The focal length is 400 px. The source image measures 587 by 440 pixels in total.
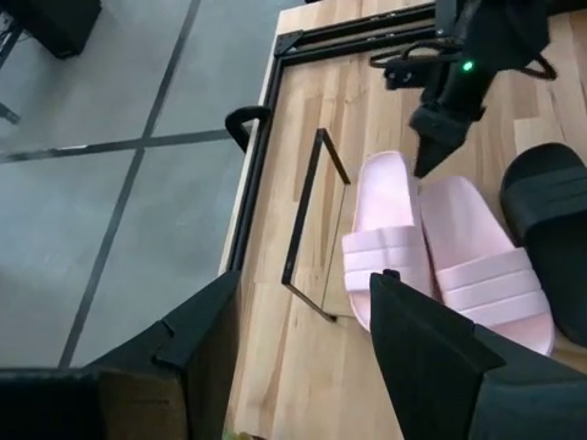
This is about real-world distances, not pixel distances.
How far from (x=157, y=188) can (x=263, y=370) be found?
5.730 feet

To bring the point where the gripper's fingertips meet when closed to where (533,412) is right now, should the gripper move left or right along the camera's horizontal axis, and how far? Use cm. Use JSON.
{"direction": "right", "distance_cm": 2.3}

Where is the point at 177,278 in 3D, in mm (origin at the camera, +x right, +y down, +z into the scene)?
(-537, 269, 1807)

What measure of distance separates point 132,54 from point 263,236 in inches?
108.25

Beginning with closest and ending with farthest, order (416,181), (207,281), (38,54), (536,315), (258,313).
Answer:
(536,315), (416,181), (258,313), (207,281), (38,54)

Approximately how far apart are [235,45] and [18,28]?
7.271 feet

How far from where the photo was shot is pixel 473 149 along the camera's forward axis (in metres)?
0.611

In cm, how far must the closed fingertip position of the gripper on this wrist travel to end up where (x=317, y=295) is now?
49.2

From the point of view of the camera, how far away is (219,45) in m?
2.498

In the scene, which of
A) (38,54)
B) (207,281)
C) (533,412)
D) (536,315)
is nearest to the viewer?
(533,412)

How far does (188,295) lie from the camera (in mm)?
1742

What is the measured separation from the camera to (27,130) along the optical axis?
292.6cm

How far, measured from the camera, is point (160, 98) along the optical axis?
248.2 cm

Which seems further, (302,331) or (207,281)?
(207,281)

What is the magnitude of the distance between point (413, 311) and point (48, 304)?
240.2 cm

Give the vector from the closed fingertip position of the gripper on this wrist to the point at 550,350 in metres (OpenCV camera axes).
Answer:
(0.249, 0.109, 0.289)

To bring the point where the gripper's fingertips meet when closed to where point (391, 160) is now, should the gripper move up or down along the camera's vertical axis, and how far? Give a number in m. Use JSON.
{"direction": "up", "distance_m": 0.103}

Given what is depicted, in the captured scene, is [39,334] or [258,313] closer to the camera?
[258,313]

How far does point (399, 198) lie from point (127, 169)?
6.896ft

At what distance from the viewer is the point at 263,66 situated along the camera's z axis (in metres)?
2.244

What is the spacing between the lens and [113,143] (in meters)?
2.456

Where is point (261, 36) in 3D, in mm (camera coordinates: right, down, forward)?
(-199, -1108, 2380)

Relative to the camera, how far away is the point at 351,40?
0.792 metres

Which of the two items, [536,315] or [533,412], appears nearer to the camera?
[533,412]

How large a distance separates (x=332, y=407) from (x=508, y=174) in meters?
0.371

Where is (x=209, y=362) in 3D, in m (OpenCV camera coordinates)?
(-0.016, 0.027, 0.075)

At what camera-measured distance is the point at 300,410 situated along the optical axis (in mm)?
527
